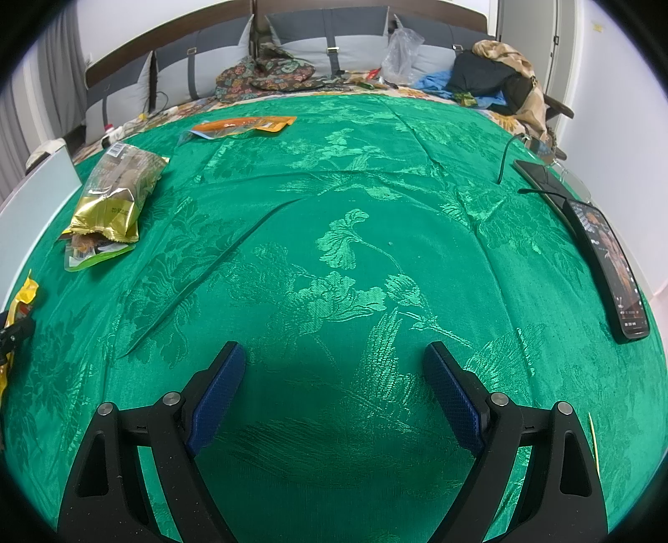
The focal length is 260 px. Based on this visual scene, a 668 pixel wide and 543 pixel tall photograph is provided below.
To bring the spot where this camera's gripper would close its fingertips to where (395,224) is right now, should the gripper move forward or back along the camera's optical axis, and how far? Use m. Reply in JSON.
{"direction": "forward", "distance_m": 0.043}

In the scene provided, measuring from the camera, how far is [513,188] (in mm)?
212

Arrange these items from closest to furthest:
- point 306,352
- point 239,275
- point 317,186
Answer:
point 306,352, point 239,275, point 317,186

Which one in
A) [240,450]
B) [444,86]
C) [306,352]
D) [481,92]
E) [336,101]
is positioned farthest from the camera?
[444,86]

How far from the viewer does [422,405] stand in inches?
3.96

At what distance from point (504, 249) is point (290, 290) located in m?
0.153

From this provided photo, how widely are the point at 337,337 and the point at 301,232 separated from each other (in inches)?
3.05

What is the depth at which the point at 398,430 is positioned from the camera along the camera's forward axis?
0.094 meters

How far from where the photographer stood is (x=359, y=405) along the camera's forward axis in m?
0.102

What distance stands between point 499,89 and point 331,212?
46.02 inches

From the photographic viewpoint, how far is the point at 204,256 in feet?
0.521

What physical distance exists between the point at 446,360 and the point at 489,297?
6.6 cm

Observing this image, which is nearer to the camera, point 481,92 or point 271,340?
point 271,340

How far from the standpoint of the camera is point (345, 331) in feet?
0.410

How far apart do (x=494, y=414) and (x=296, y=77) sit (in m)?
1.064

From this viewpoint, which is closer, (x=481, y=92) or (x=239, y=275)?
(x=239, y=275)

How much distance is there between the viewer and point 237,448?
89 mm

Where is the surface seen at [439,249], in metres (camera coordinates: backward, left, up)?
(-0.157, -0.070, 0.018)

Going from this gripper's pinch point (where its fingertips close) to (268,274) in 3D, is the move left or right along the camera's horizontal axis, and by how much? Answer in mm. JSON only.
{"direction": "left", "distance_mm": 38}

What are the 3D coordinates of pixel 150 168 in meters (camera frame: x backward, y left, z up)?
(-0.190, 0.177, 0.106)

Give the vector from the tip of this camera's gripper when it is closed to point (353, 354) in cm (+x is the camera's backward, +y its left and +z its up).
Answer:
(1.1, -1.0, 0.0)

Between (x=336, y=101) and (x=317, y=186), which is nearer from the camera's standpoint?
(x=317, y=186)

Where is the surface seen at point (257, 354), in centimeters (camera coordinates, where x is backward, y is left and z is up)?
(-11.8, 3.6, -3.8)

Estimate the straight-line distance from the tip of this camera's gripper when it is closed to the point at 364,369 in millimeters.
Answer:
22

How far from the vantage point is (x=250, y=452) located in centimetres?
8.9

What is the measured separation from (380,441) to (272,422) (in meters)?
0.047

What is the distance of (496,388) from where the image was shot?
10.0 centimetres
